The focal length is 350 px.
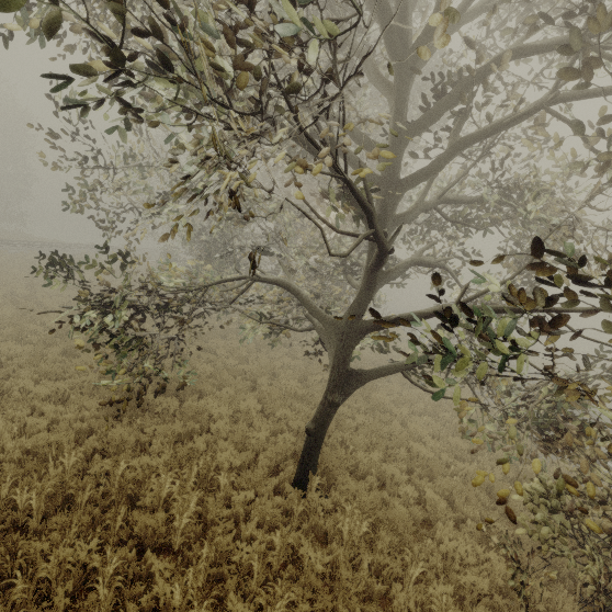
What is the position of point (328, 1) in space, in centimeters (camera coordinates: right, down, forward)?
(45, -599, 726)

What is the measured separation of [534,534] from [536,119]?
20.5 ft

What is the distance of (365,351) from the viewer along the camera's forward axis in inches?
753

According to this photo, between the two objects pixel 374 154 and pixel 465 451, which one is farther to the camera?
pixel 465 451

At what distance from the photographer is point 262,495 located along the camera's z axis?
6575 millimetres

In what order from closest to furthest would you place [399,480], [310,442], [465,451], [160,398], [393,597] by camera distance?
[393,597] < [310,442] < [399,480] < [160,398] < [465,451]

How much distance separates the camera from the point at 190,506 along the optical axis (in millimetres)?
5428

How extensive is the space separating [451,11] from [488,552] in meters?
7.86

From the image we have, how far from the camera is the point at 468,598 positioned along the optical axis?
5228mm

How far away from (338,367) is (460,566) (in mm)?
4195

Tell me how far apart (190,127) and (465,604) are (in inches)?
280

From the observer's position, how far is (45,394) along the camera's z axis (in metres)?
8.43

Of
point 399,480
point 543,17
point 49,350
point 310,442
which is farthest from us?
point 49,350

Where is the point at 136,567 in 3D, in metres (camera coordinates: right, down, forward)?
(-2.31, 3.57, 4.64)

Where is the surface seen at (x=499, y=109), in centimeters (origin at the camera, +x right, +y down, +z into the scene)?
(503, -507, 931)

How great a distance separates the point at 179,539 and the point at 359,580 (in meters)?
2.78

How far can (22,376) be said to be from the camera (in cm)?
911

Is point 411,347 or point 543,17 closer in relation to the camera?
point 411,347

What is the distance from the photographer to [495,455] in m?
10.2

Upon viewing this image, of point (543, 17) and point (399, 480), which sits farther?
point (399, 480)

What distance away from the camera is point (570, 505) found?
2681mm

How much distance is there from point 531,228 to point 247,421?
26.5 feet

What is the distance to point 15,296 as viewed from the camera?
16.1m
